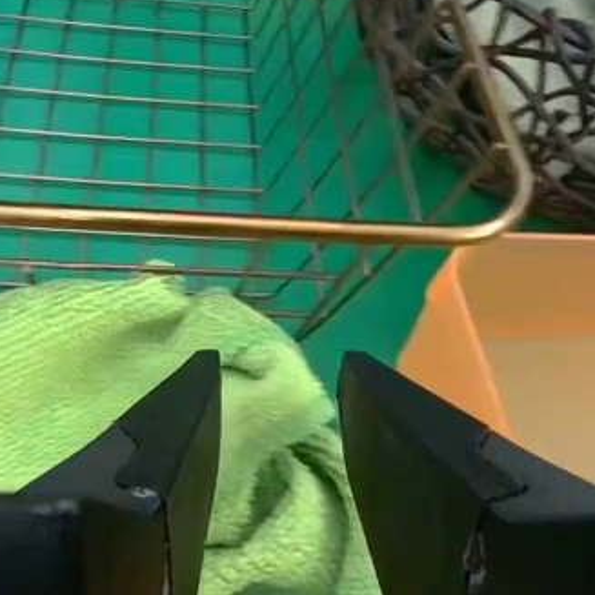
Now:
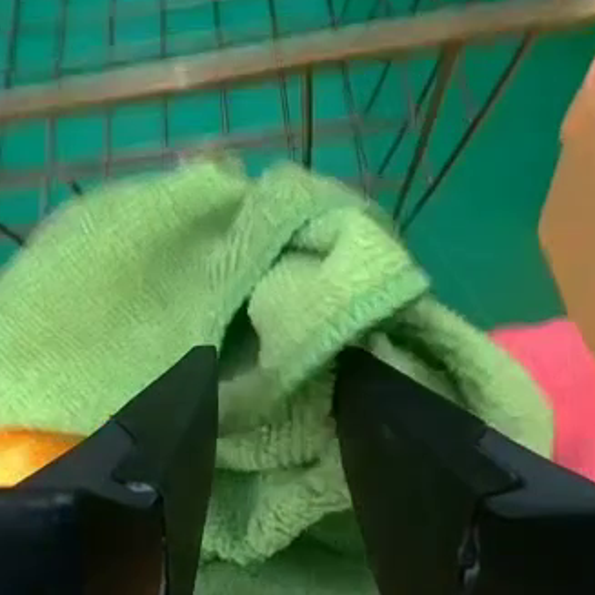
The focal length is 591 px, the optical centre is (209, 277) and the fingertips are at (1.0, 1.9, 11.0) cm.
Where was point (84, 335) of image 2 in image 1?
[9, 410]
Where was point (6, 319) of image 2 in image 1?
out of view
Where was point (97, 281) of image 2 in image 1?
[33, 362]
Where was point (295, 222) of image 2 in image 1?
[235, 346]
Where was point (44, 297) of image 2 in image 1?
out of view
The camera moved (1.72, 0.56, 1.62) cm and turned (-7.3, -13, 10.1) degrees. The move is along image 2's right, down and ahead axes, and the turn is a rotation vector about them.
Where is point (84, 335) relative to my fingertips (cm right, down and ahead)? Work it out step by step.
In image 1: (9, 410)
Lens distortion: small
Corrected for the turn = (9, 410) rotated by (7.3, 13, -10.1) degrees = (170, 348)
Parallax in x = 170 - 84 = 86 px
Pixels from centre = 170 - 209 = -39 px
Depth = (focal length * move right - pixels from centre * move ahead) / parallax = (591 * 1.72 - (-39) * 1.62) / 86 = (1016.52 - (-63.18)) / 86 = 1079.7 / 86 = 12.6 cm
Right of the camera = (x - centre x) * depth / focal length = (84 - 209) * 12.6 / 591 = -2.7 cm
Down from the camera = (y - centre y) * depth / focal length = (335 - 277) * 12.6 / 591 = 1.2 cm
From the fingertips = (right, down, depth) - fingertips = (-2.7, 1.2, 12.6) - (1.0, 1.9, 11.0) = (-3.7, -0.7, 1.6) cm
Between the fingers? no
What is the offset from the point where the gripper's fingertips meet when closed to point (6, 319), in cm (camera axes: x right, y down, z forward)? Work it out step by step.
In image 1: out of view, so can't triangulate
Depth ~ 12.9 cm
Right of the camera = (x - centre x) * depth / focal length = (6 - 209) * 12.9 / 591 = -4.4 cm
Down from the camera = (y - centre y) * depth / focal length = (319 - 277) * 12.9 / 591 = 0.9 cm
From the fingertips = (right, down, depth) - fingertips = (-4.4, 0.9, 12.9) - (1.0, 1.9, 11.0) = (-5.4, -1.0, 1.9) cm
Between the fingers? no
